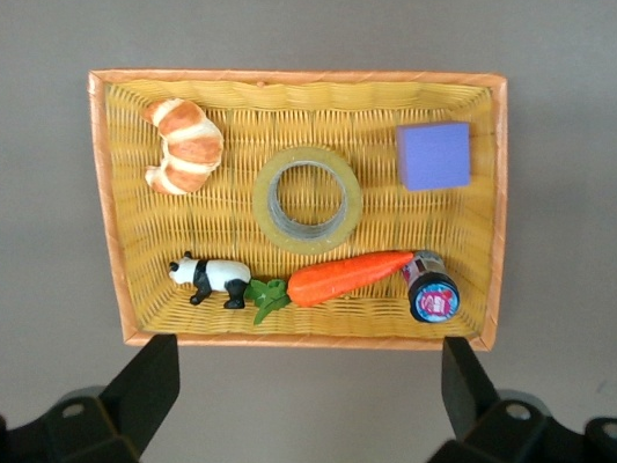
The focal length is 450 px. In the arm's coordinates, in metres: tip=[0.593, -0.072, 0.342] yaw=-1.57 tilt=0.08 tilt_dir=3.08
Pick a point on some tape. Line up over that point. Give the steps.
Tape: pixel (292, 235)
Where the gripper would land: (330, 196)
Gap right in the image ≈ -0.040 m
Gap up in the image ≈ -0.032 m
Image right, in the arm's axes = (cos(yaw), sin(yaw)) = (cos(-1.57), sin(-1.57)) = (0.001, -1.000)
Image up, in the arm's axes = (-sin(yaw), cos(yaw)) = (1.000, 0.001)
Move = gap right × image right + gap up × image up = -0.040 × (0.001, -1.000) + (-0.032) × (1.000, 0.001) = (-0.032, 0.040) m
Target = tip + move = (0.593, -0.072) + (-0.032, 0.040) = (0.561, -0.032) m
Length of the move = √((-0.032)² + 0.040²) = 0.051 m
Lined up before moving (within 0.02 m)? 0.051 ≥ 0.02, so no
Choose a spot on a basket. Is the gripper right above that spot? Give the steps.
Basket: pixel (346, 112)
Where the gripper would land: (330, 196)
Gap right in the image ≈ 0.019 m
Gap up in the image ≈ 0.092 m
Image right, in the arm's axes = (cos(yaw), sin(yaw)) = (cos(-1.57), sin(-1.57)) = (0.001, -1.000)
Image up, in the arm's axes = (-sin(yaw), cos(yaw)) = (1.000, 0.001)
Move = gap right × image right + gap up × image up = 0.019 × (0.001, -1.000) + 0.092 × (1.000, 0.001) = (0.092, -0.019) m
Target = tip + move = (0.593, -0.072) + (0.092, -0.019) = (0.685, -0.091) m
Length of the move = √(0.092² + (-0.019)²) = 0.094 m
Lined up (within 0.02 m)? 0.094 ≥ 0.02, so no
